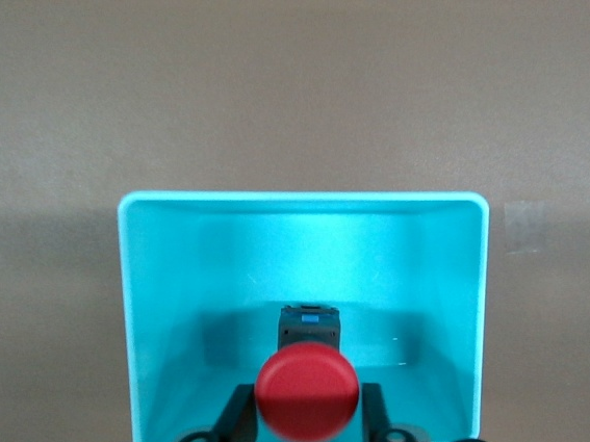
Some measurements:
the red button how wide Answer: approx. 3.6 centimetres
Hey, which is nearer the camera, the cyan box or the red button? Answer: the red button
